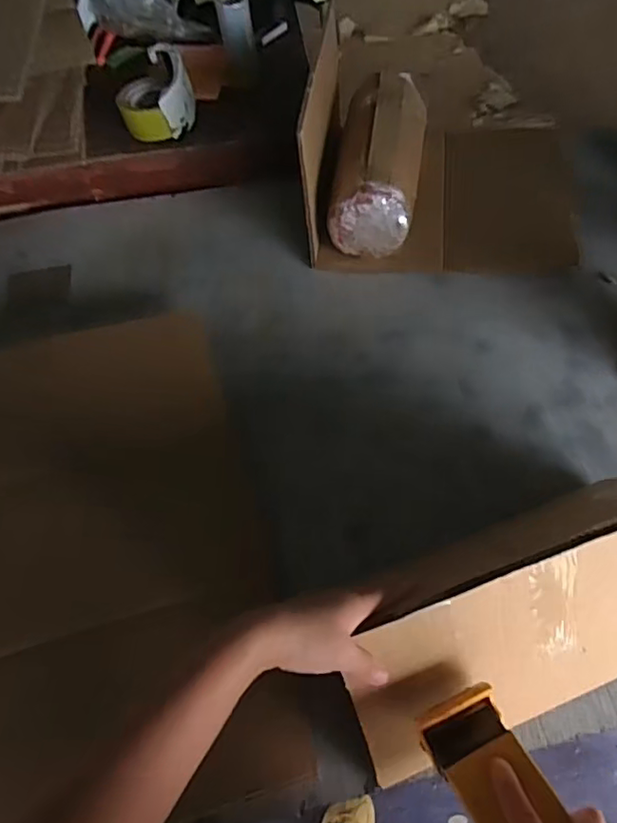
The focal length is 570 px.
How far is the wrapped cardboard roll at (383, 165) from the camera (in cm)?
85.8
